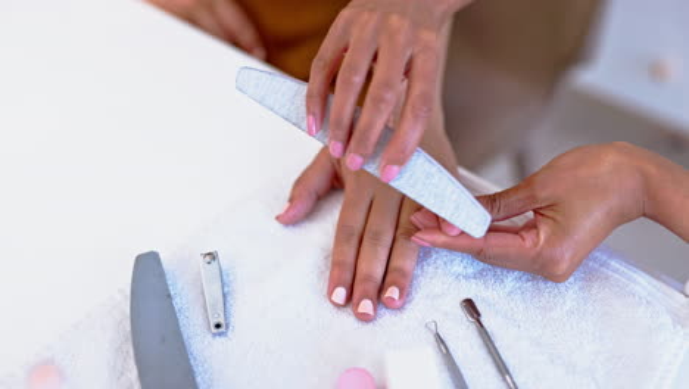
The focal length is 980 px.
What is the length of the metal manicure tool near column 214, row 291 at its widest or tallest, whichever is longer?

close to 2.0 in

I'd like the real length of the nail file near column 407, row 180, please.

Somewhere around 6.8 in.

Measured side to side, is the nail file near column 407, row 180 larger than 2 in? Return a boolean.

false

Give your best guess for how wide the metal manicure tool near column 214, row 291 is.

0.4 in or so.

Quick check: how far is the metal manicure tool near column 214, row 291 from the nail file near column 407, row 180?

I'd say 5.7 in.

